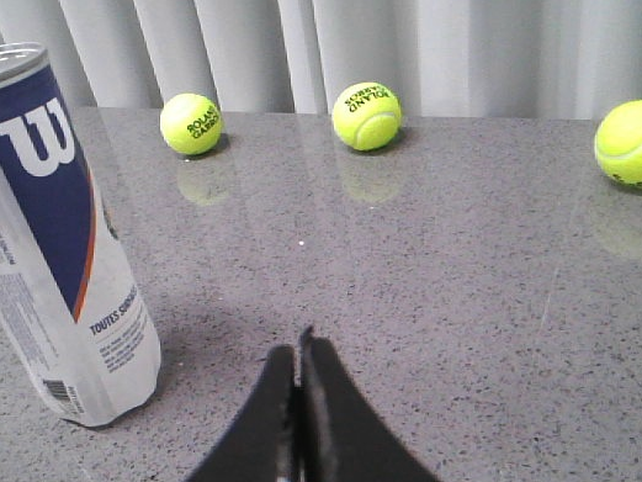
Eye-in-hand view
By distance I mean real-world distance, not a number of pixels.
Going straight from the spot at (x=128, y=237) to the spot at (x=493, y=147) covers 352 mm.
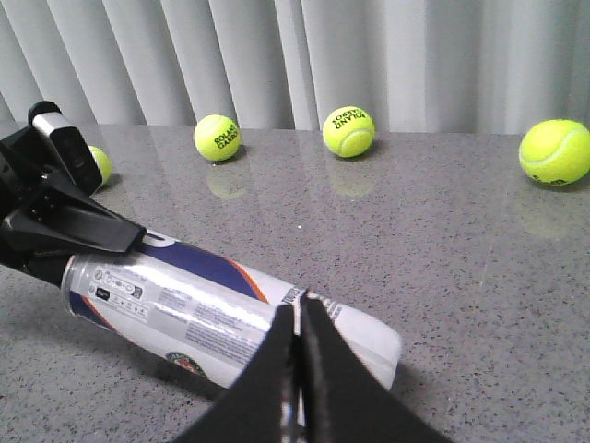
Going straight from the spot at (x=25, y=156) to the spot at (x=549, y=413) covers 382 mm.
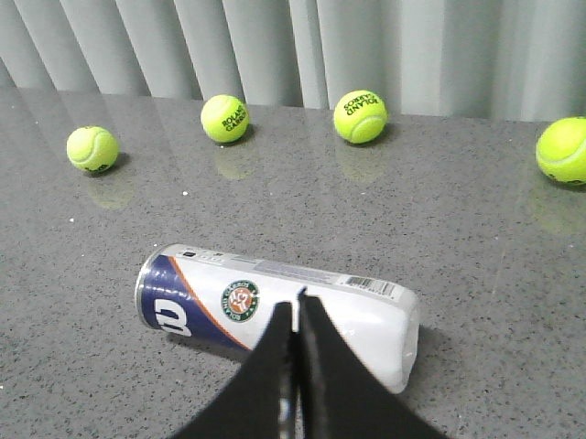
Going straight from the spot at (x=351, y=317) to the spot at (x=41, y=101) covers 951 mm.
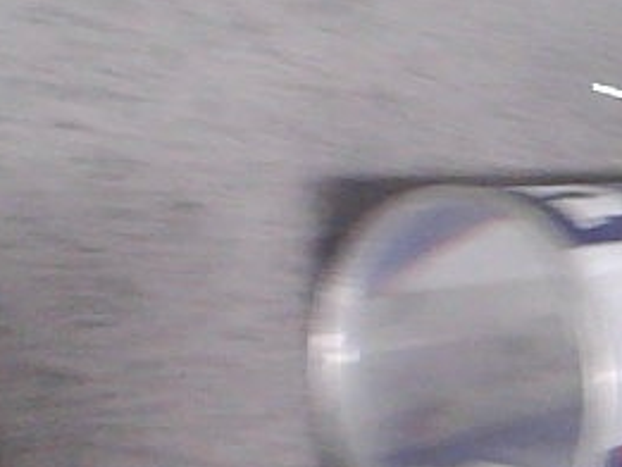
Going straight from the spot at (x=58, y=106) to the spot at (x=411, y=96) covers 106 mm.
